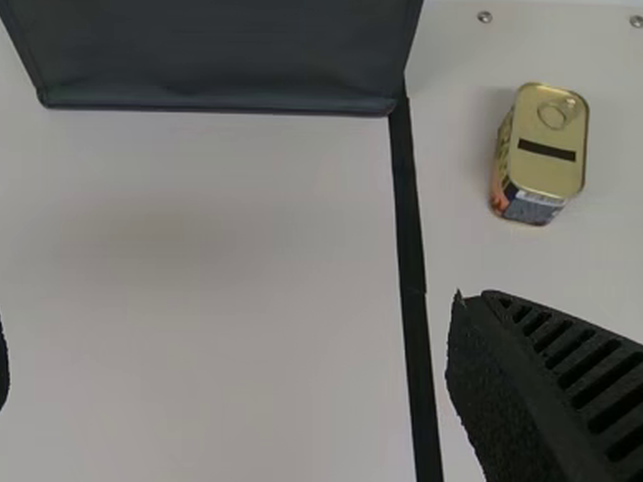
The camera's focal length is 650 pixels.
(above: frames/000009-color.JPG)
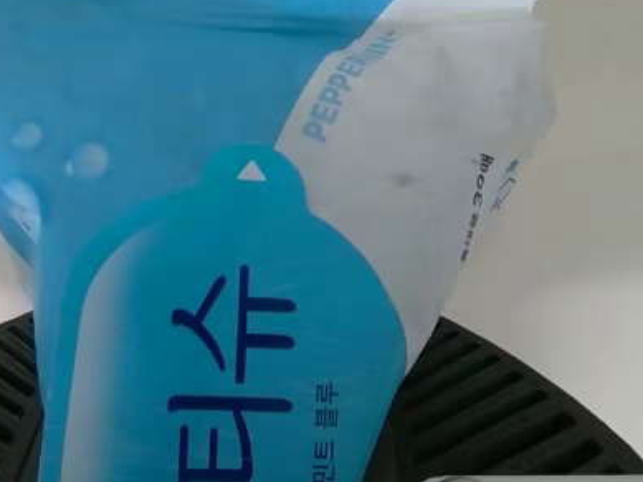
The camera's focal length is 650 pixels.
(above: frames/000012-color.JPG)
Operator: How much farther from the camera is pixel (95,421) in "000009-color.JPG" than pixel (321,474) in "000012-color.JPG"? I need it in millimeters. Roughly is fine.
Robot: 343 millimeters
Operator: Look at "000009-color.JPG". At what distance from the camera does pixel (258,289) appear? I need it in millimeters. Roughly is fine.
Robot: 469 millimeters
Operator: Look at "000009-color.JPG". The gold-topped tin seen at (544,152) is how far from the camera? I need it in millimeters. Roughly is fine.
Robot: 484 millimeters
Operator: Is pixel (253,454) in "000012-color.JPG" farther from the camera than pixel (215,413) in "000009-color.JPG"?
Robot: no
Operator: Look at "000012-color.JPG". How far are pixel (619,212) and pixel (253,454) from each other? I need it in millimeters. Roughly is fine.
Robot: 107 millimeters
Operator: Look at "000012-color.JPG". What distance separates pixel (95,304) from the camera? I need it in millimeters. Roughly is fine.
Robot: 67 millimeters
